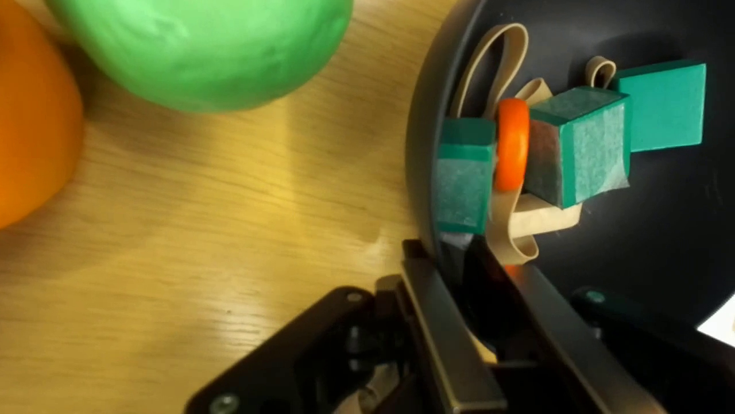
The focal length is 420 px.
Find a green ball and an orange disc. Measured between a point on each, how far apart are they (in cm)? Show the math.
Green ball: at (205, 55), depth ≈ 9.1 cm
Orange disc: at (514, 118), depth ≈ 16.6 cm
Offset across the image ≈ 9.3 cm
Depth offset = 16.6 - 9.1 = 7.5 cm
Distance = √(offset across the image² + depth offset²) = √(9.3² + 7.5²) = 11.9 cm
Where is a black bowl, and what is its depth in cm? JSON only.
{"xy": [649, 243], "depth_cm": 21.0}
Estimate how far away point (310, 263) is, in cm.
18.7
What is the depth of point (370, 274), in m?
0.20
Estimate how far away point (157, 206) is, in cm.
16.1
